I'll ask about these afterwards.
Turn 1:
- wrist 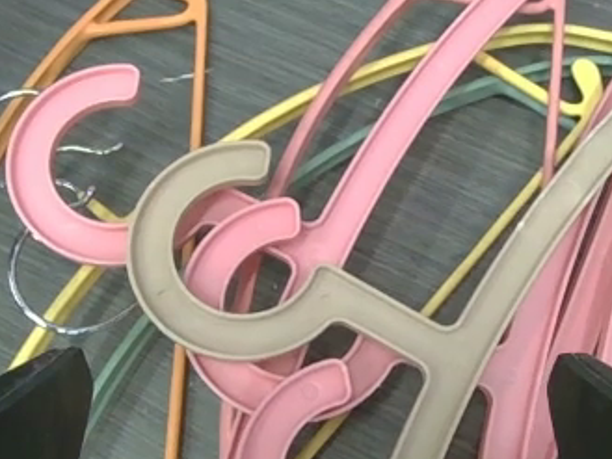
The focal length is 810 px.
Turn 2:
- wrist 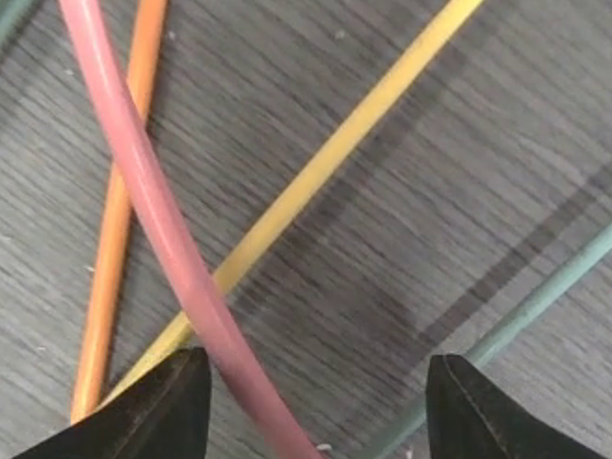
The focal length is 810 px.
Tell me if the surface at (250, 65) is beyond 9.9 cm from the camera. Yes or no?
yes
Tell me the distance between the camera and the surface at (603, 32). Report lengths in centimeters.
approximately 16.2 cm
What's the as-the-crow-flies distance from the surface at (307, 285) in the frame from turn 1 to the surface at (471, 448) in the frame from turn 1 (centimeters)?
approximately 9.6 cm
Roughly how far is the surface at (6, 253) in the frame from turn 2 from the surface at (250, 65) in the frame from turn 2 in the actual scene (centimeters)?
approximately 6.1 cm
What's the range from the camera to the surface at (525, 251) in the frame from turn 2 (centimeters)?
approximately 16.6 cm
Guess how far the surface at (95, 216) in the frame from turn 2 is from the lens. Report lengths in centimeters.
approximately 16.1 cm
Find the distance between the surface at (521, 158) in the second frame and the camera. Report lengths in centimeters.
approximately 16.4 cm
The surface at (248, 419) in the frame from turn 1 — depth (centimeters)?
approximately 26.0 cm
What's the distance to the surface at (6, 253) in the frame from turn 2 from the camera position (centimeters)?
approximately 16.1 cm
